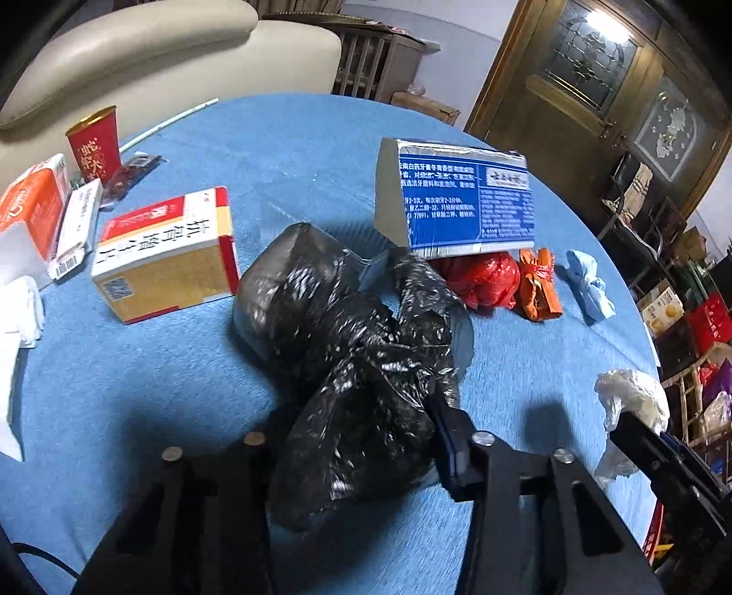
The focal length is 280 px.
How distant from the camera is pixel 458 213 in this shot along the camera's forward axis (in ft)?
0.406

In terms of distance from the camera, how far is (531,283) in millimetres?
189

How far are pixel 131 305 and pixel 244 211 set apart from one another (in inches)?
4.55

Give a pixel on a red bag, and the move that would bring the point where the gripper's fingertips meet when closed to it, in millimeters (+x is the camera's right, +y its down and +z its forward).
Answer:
(485, 278), offset (75, -56, 30)

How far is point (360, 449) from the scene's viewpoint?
0.279 feet

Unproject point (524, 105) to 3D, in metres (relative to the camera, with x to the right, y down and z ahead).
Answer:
(1.295, -1.690, 1.531)

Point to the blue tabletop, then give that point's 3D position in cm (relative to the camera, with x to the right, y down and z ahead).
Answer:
(159, 389), at (-10.6, 3.9, 11.4)

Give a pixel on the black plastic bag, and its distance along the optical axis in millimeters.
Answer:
[356, 365], 89 millimeters

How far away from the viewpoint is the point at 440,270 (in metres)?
0.177

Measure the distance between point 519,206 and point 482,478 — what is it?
0.453 ft

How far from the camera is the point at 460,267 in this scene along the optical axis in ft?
0.541

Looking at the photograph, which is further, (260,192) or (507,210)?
(260,192)

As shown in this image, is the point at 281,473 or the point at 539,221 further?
the point at 539,221

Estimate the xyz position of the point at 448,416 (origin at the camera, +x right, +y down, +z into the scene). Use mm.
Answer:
(28, 34, 87)

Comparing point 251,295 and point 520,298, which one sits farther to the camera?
point 520,298

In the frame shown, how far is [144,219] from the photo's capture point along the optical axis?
0.113 meters

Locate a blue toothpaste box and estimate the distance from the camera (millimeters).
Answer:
[457,197], 121 millimeters

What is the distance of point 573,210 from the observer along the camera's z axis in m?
1.927

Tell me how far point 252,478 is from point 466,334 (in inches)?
3.91

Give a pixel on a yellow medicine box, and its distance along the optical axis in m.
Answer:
[164,256], 0.108 m

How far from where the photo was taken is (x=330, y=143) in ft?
0.968

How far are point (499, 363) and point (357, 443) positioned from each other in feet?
0.410
